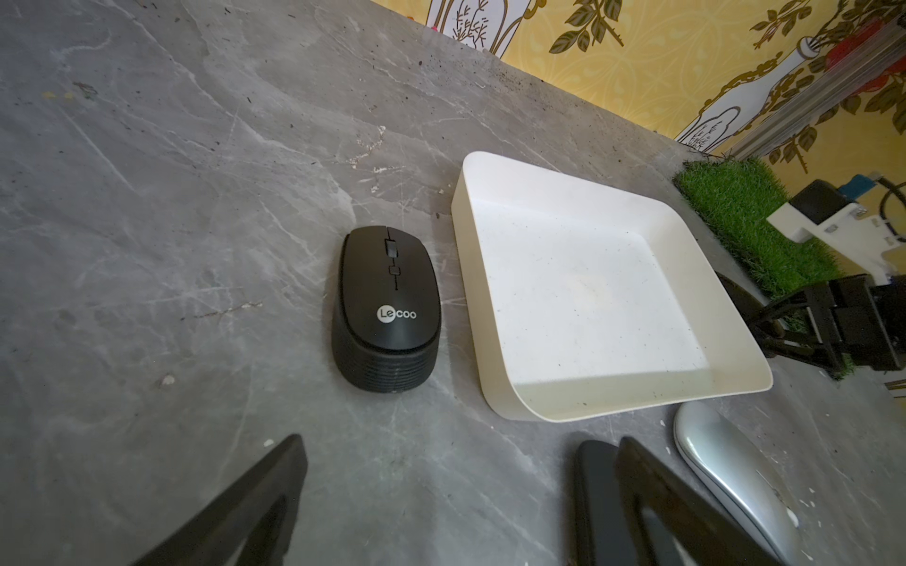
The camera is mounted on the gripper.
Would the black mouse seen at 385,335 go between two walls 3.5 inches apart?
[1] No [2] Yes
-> [2] Yes
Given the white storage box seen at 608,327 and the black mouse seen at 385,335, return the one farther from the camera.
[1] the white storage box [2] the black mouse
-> [1] the white storage box
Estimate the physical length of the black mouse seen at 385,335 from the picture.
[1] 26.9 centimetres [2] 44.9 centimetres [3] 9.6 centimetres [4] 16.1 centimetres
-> [3] 9.6 centimetres
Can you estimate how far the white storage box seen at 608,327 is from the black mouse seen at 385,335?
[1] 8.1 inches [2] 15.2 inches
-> [1] 8.1 inches
